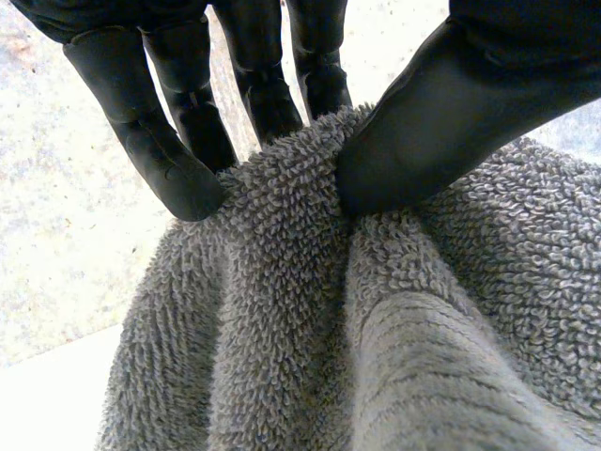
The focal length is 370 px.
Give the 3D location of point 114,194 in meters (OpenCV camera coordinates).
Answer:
(-0.278, -0.050, 0.544)

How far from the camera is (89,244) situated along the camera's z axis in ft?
1.768

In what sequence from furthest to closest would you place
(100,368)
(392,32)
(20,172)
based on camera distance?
(392,32) > (20,172) > (100,368)

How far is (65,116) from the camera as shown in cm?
51.4

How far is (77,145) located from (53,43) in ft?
0.450

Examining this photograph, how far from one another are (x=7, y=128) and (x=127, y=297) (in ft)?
0.924

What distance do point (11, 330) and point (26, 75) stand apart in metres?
0.353

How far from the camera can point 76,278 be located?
537 mm

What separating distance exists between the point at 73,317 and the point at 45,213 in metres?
0.156

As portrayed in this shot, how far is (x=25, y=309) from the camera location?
518 mm

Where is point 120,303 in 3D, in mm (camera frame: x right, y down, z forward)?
(-276, 115, 560)

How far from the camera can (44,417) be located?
334mm

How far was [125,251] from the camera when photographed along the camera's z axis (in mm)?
557

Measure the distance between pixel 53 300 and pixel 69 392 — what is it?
21.0 centimetres

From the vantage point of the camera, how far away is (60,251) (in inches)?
20.75

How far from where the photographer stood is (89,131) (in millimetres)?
526

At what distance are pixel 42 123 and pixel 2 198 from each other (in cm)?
11.6

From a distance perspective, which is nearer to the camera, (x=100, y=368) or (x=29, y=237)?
(x=100, y=368)

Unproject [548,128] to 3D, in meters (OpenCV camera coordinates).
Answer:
(0.570, -0.232, 0.842)

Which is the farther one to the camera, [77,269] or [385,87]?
[385,87]

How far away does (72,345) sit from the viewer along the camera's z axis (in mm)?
523

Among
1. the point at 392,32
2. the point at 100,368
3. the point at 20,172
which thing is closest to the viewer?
the point at 100,368
